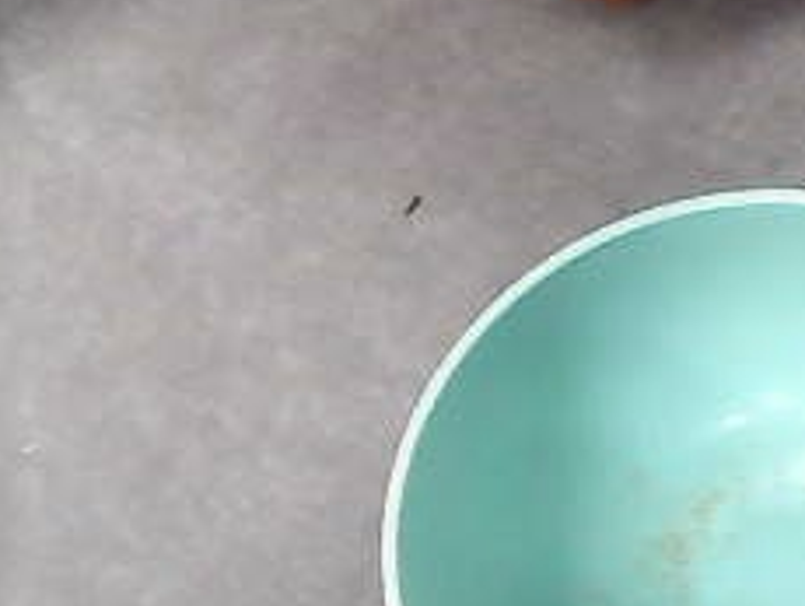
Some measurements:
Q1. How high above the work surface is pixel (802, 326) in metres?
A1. 0.025 m

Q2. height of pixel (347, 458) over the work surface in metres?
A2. 0.000 m

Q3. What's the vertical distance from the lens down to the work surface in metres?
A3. 0.293 m

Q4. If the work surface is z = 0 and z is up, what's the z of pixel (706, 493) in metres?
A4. 0.000 m

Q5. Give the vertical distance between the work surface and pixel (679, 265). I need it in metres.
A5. 0.042 m

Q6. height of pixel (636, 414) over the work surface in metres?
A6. 0.016 m

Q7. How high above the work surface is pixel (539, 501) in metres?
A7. 0.018 m

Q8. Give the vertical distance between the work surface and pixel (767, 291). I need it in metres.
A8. 0.034 m

